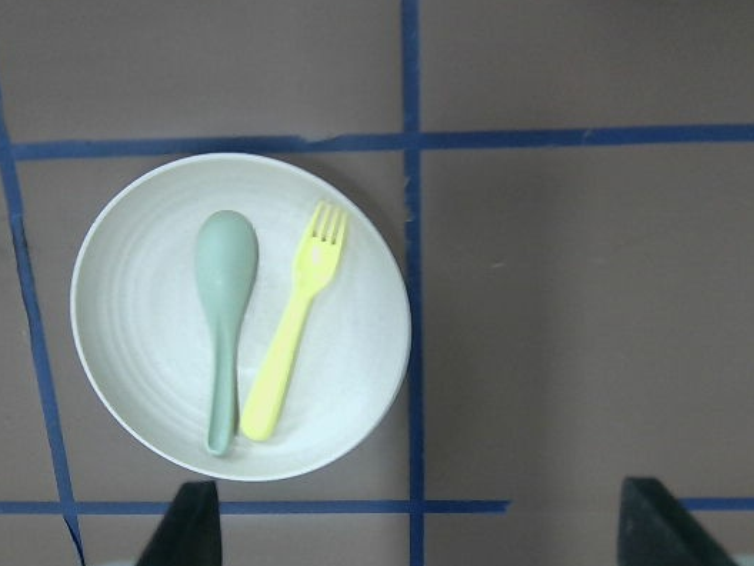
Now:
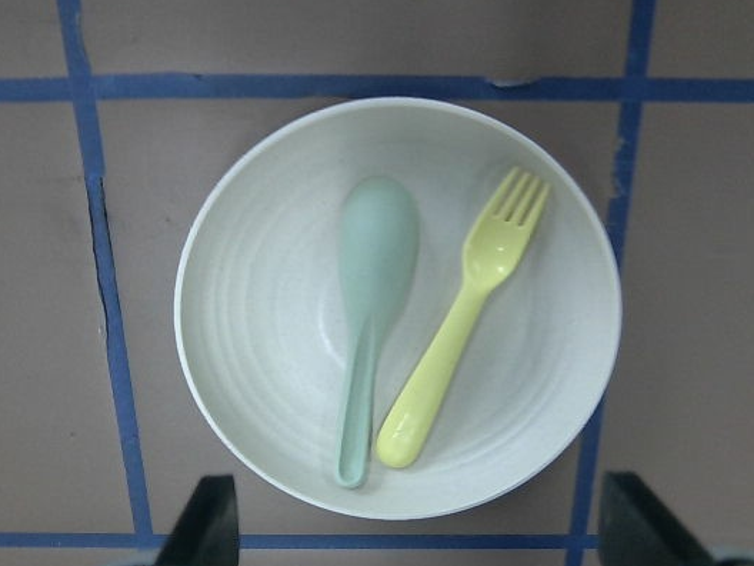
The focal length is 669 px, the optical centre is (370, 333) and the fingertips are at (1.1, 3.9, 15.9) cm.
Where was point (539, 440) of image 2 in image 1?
[363, 414]
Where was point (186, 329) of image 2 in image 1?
[82, 329]
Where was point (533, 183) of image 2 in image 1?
[335, 212]
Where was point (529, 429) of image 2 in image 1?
[358, 406]
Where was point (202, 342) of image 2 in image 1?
[97, 339]
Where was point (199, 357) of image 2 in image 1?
[95, 351]
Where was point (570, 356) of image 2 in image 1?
[385, 346]
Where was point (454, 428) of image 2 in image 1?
[304, 407]
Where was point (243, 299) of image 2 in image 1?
[130, 306]
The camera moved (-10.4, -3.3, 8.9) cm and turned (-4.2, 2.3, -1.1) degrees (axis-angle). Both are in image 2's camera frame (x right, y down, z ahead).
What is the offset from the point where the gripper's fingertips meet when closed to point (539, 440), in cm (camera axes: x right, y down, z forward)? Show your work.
In image 1: (363, 414)
Lens distortion: small
With the camera's turn undone = (363, 414) rotated by (4.2, -2.3, 1.1) degrees = (335, 364)
Parallax in x = 335 - 539 = -204 px
Pixels from centre = 335 - 370 = -35 px
Depth = (focal length * move right - pixels from centre * move ahead) / parallax = (669 * (-10.4) - (-35) * 8.9) / (-204) = (-6957.6 - (-311.5)) / (-204) = -6646.1 / (-204) = 32.6 cm
Right of the camera = (x - centre x) * depth / focal length = (539 - 370) * 32.6 / 669 = 8.2 cm
Down from the camera = (y - centre y) * depth / focal length = (440 - 333) * 32.6 / 669 = 5.2 cm
Offset = (right, down, depth) - fingertips = (8.2, 5.2, 32.6) - (1.1, 3.9, 15.9) = (7.1, 1.3, 16.7) cm
Would the fingertips close on that exact spot? no
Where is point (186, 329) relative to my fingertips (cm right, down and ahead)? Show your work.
In image 1: (82, 329)
Lens distortion: small
With the camera's turn undone = (82, 329) rotated by (4.2, -2.3, 1.1) degrees = (49, 273)
Parallax in x = 49 - 186 = -137 px
Pixels from centre = 49 - 370 = -321 px
Depth = (focal length * move right - pixels from centre * move ahead) / parallax = (669 * (-10.4) - (-321) * 8.9) / (-137) = (-6957.6 - (-2856.9)) / (-137) = -4100.7 / (-137) = 29.9 cm
Right of the camera = (x - centre x) * depth / focal length = (186 - 370) * 29.9 / 669 = -8.2 cm
Down from the camera = (y - centre y) * depth / focal length = (329 - 333) * 29.9 / 669 = -0.2 cm
Offset = (right, down, depth) - fingertips = (-8.2, -0.2, 29.9) - (1.1, 3.9, 15.9) = (-9.3, -4.1, 14.0) cm
Would the fingertips close on that exact spot? no
